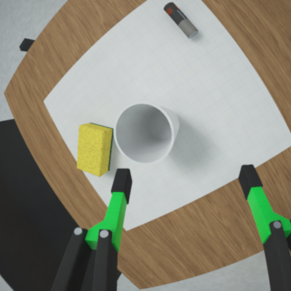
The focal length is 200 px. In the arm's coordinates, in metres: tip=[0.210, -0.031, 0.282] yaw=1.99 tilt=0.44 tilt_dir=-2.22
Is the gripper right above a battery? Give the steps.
Battery: pixel (180, 20)
Where the gripper would land: (203, 131)
Offset right in the image ≈ -0.030 m
Offset up in the image ≈ 0.183 m
Image right, in the arm's axes = (cos(yaw), sin(yaw)) = (cos(1.99), sin(1.99)) = (-0.407, 0.913)
Image up, in the arm's axes = (-sin(yaw), cos(yaw)) = (-0.913, -0.407)
Move = offset right · image right + offset up · image up = -0.030 · (-0.407, 0.913) + 0.183 · (-0.913, -0.407) = (-0.155, -0.102) m
New position = tip + move = (0.210, -0.031) + (-0.155, -0.102) = (0.055, -0.133) m
Distance to move = √((-0.155)² + (-0.102)²) = 0.186 m
Lined up (within 0.02 m)? 0.186 ≥ 0.02, so no
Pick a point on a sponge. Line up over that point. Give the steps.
Sponge: pixel (94, 148)
Where the gripper would land: (203, 131)
Offset right in the image ≈ -0.186 m
Offset up in the image ≈ -0.026 m
Image right, in the arm's axes = (cos(yaw), sin(yaw)) = (cos(1.99), sin(1.99)) = (-0.407, 0.913)
Image up, in the arm's axes = (-sin(yaw), cos(yaw)) = (-0.913, -0.407)
Move = offset right · image right + offset up · image up = -0.186 · (-0.407, 0.913) + (-0.026) · (-0.913, -0.407) = (0.099, -0.159) m
New position = tip + move = (0.210, -0.031) + (0.099, -0.159) = (0.309, -0.190) m
Distance to move = √(0.099² + (-0.159)²) = 0.187 m
Lined up to begin with (within 0.02 m)? 0.187 ≥ 0.02, so no
